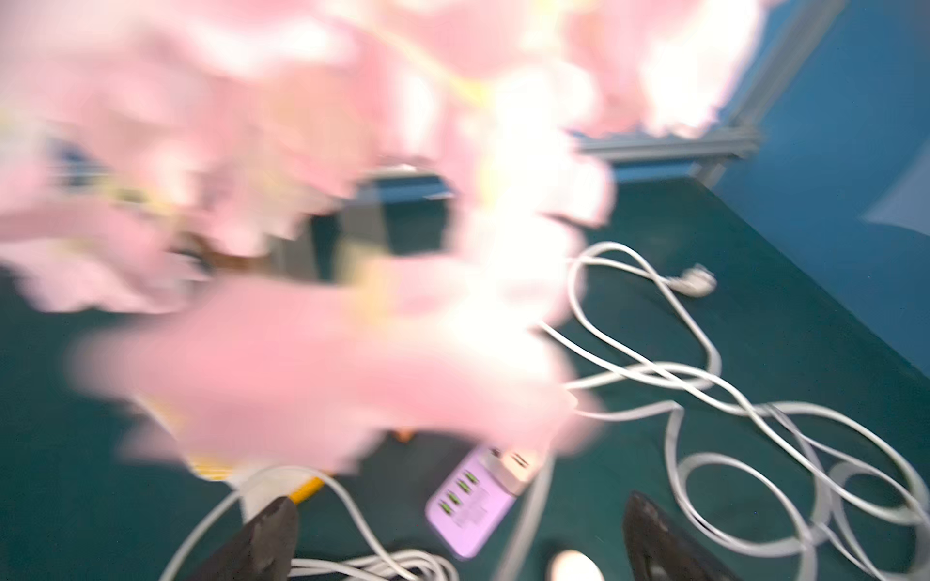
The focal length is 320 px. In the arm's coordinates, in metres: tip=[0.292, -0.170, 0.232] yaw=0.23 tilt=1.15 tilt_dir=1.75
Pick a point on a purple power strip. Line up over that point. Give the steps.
Purple power strip: pixel (466, 509)
Spot straight below the gripper: (433, 558)
Error right in the image ≈ 0.026 m
Error up in the image ≈ 0.031 m
Image right, in the arm's axes = (cos(yaw), sin(yaw)) = (cos(0.23), sin(0.23)) = (0.974, 0.228)
Image up, in the arm's axes = (-sin(yaw), cos(yaw)) = (-0.228, 0.974)
Move = error right × image right + error up × image up = 0.026 × (0.974, 0.228) + 0.031 × (-0.228, 0.974) = (0.018, 0.036) m
Target = tip + move = (0.292, -0.170) + (0.018, 0.036) = (0.310, -0.134) m
Distance to move = √(0.018² + 0.036²) = 0.040 m
Lined up to begin with (within 0.02 m)? 0.040 ≥ 0.02, so no
